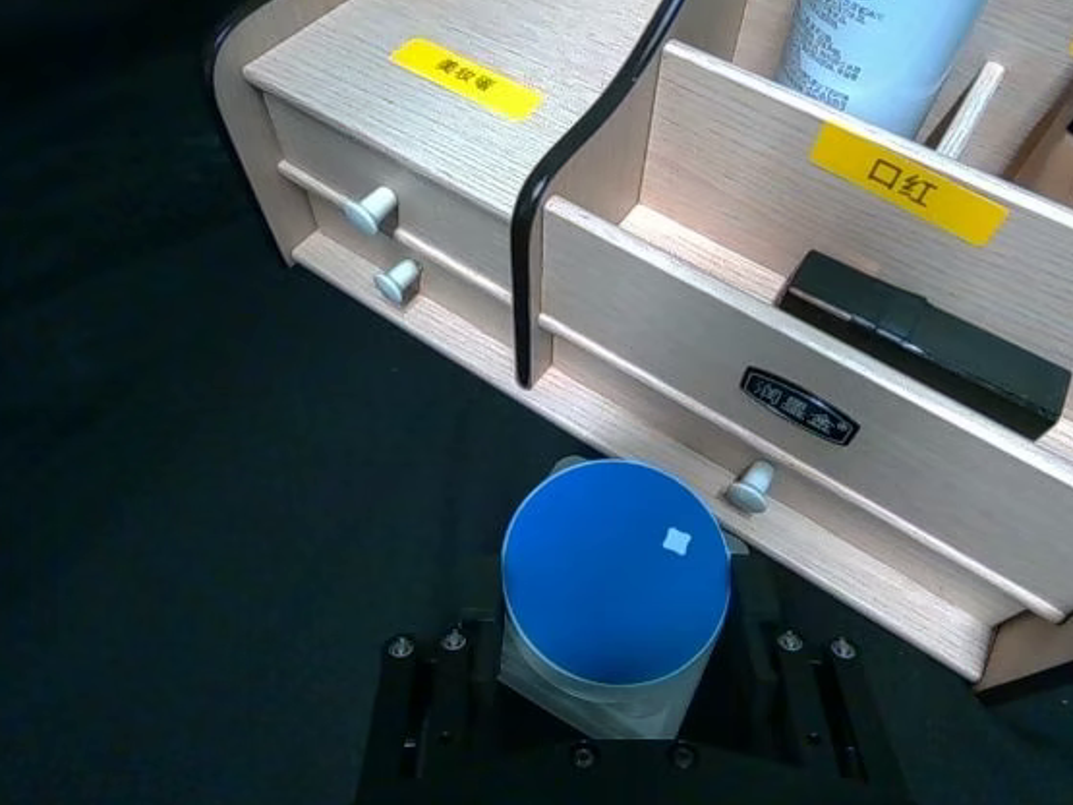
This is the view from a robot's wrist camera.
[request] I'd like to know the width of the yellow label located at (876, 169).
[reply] Roughly 0.013 meters
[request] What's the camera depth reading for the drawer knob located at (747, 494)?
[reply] Roughly 0.220 meters
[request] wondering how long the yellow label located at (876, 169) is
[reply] Roughly 0.049 meters
